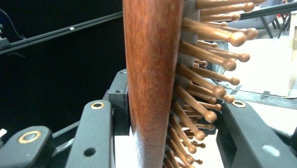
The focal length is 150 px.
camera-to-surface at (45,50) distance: 39in
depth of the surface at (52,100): 43in
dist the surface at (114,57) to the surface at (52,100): 22in
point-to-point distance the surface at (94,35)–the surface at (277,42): 112in
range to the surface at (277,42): 96in
